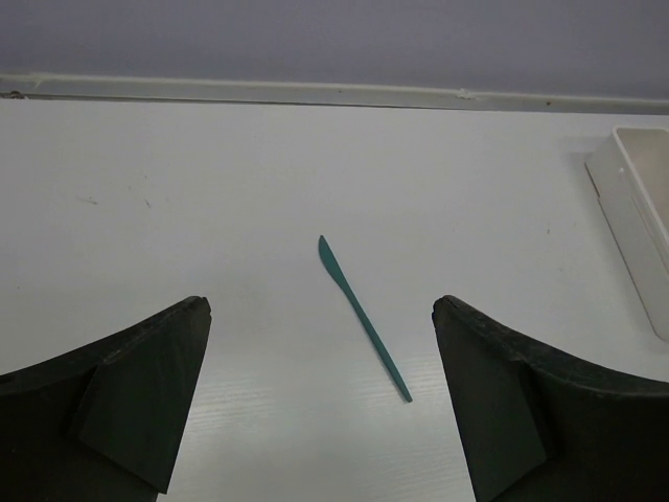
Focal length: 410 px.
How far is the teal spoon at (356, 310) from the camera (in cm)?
41.0
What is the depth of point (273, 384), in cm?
37.0
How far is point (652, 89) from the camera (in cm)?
63.5
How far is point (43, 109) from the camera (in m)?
0.435
